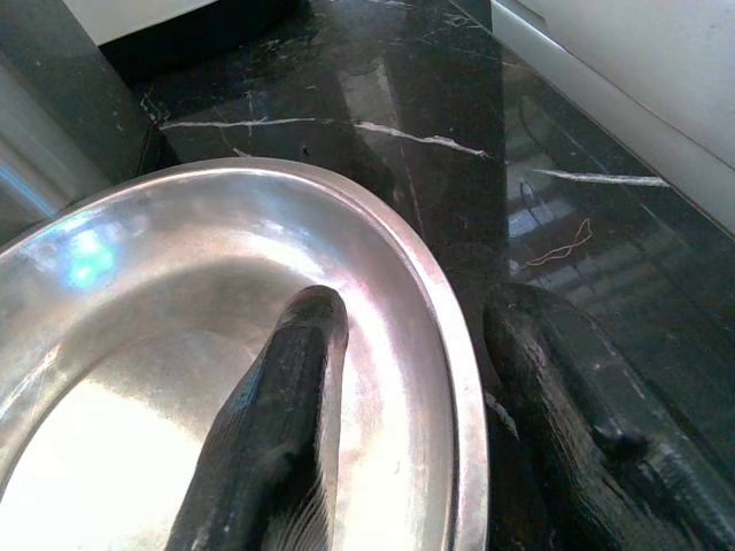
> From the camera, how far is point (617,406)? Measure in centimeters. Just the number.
6.0
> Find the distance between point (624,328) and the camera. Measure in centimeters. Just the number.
11.7
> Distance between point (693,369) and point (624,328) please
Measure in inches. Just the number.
0.7
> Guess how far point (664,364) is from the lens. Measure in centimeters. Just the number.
10.9
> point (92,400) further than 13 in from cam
no
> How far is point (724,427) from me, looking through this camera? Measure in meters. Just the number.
0.098
